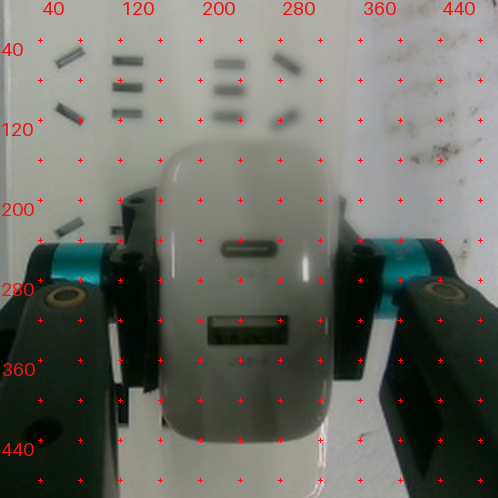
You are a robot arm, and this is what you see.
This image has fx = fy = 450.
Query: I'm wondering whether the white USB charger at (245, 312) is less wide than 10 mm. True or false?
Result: false
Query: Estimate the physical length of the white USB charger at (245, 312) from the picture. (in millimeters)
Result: 50 mm
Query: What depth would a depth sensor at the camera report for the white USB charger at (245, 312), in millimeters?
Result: 74 mm
